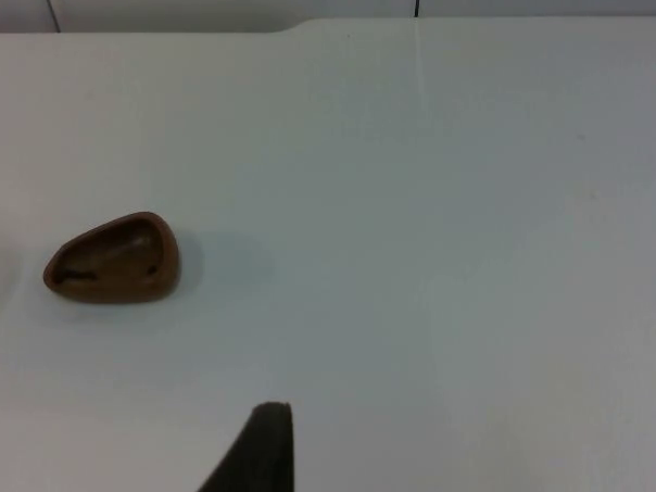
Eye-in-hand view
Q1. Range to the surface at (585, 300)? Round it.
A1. In this image, the depth of the surface at (585, 300) is roughly 47 cm.

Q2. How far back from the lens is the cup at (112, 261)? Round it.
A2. The estimated depth of the cup at (112, 261) from the camera is 49 cm.

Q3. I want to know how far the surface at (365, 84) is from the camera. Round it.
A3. Relative to the camera, the surface at (365, 84) sits at a depth of 65 cm.

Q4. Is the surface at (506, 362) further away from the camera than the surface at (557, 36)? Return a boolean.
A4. false

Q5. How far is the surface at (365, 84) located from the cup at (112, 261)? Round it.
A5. Straight-line distance, the surface at (365, 84) to the cup at (112, 261): 31 cm.

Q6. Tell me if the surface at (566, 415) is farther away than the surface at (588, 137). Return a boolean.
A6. false

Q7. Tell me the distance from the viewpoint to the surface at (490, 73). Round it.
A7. The surface at (490, 73) is at a depth of 66 cm.

